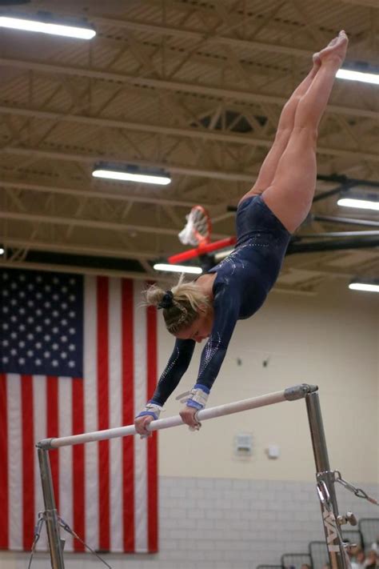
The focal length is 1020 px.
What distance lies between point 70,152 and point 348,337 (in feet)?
23.9

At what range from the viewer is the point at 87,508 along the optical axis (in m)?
16.5

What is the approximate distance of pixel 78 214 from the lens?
15891 mm

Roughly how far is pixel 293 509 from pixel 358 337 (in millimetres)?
3581

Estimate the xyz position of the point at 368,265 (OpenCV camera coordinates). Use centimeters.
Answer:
(335, -36, 1912)

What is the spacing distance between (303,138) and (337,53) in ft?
1.65

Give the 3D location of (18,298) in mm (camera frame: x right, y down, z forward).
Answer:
(-2856, 227, 17062)

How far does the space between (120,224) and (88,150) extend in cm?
125

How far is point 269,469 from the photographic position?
59.1 ft

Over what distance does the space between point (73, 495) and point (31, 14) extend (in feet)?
29.5

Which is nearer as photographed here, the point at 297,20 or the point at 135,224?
the point at 297,20

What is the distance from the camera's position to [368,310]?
19.7 meters

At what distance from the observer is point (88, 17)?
35.4 ft

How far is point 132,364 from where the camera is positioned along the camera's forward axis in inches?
687

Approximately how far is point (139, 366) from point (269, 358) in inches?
102

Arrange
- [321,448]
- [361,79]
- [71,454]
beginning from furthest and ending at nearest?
1. [71,454]
2. [361,79]
3. [321,448]

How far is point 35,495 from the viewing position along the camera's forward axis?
16312mm

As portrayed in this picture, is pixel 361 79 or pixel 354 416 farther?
pixel 354 416

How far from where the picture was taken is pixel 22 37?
450 inches

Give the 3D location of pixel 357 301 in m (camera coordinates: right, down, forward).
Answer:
(3.25, 0.32, 19.69)

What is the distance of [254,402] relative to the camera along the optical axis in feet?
14.9

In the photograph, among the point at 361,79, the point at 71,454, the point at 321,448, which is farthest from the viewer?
the point at 71,454

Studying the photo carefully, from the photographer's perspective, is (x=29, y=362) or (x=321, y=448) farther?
(x=29, y=362)
